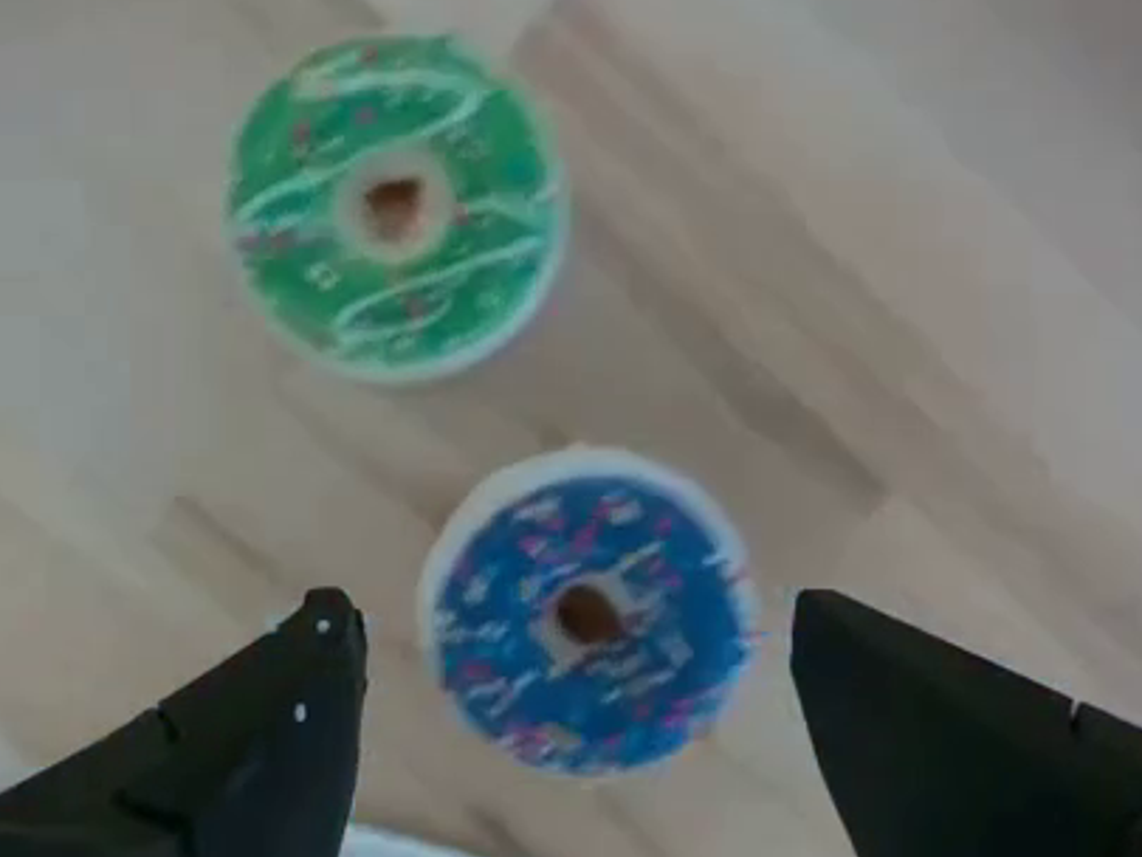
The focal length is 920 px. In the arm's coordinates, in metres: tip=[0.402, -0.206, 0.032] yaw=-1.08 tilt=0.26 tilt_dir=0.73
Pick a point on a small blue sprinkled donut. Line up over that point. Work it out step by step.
Small blue sprinkled donut: at (582, 610)
Going straight down, the gripper lands at: (576, 583)
Gap right in the image ≈ 0.000 m
Gap up in the image ≈ -0.004 m
Image right, in the arm's axes = (cos(yaw), sin(yaw)) = (cos(-1.08), sin(-1.08)) = (0.471, -0.882)
Image up, in the arm's axes = (-sin(yaw), cos(yaw)) = (0.882, 0.471)
Move = gap right × image right + gap up × image up = 0.000 × (0.471, -0.882) + (-0.004) × (0.882, 0.471) = (-0.004, -0.002) m
Goal = tip + move = (0.402, -0.206) + (-0.004, -0.002) = (0.398, -0.208) m
Distance to move = √((-0.004)² + (-0.002)²) = 0.004 m
Already lined up (within 0.02 m)? 0.004 < 0.02, so yes
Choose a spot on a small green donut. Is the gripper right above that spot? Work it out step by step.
Small green donut: at (398, 212)
Going straight down, the gripper lands at: (576, 583)
Gap right in the image ≈ -0.025 m
Gap up in the image ≈ 0.052 m
Image right, in the arm's axes = (cos(yaw), sin(yaw)) = (cos(-1.08), sin(-1.08)) = (0.471, -0.882)
Image up, in the arm's axes = (-sin(yaw), cos(yaw)) = (0.882, 0.471)
Move = gap right × image right + gap up × image up = -0.025 × (0.471, -0.882) + 0.052 × (0.882, 0.471) = (0.034, 0.047) m
Goal = tip + move = (0.402, -0.206) + (0.034, 0.047) = (0.436, -0.159) m
Distance to move = √(0.034² + 0.047²) = 0.058 m
Lined up (within 0.02 m)? 0.058 ≥ 0.02, so no
